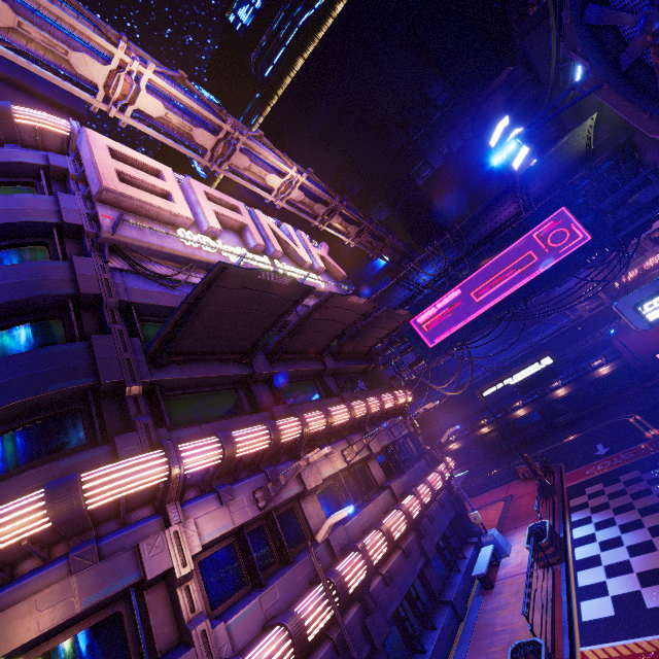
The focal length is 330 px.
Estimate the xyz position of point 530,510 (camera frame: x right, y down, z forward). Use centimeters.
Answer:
(1192, 1070, 1952)

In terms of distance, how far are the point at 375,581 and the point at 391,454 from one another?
666 cm

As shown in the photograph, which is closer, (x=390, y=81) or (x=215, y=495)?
(x=215, y=495)

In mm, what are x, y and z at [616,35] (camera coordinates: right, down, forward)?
(6150, -6305, 7066)

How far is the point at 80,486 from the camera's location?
6.72 metres

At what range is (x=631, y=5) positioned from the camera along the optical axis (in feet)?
20.6

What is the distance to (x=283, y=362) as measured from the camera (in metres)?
14.9

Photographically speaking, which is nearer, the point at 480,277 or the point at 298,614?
the point at 298,614

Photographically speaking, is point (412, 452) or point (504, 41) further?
point (504, 41)

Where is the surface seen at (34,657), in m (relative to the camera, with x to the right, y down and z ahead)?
(-5.56, 6.18, 6.21)

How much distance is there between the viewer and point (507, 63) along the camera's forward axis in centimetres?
6588

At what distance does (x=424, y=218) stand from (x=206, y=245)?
5681 centimetres

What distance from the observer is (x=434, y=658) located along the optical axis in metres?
11.0

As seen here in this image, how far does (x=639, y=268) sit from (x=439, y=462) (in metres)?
35.5

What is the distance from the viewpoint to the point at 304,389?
16.0 meters

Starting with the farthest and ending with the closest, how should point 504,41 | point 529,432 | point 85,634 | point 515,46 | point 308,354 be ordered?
point 504,41 > point 515,46 > point 529,432 > point 308,354 > point 85,634

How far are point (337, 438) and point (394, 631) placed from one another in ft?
22.2

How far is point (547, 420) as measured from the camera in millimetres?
37156

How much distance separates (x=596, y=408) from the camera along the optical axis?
116ft

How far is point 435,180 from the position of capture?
262 feet

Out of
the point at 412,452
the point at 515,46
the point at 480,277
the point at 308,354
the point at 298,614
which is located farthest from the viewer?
the point at 515,46

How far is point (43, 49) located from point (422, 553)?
24207 mm

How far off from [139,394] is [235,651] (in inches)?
254
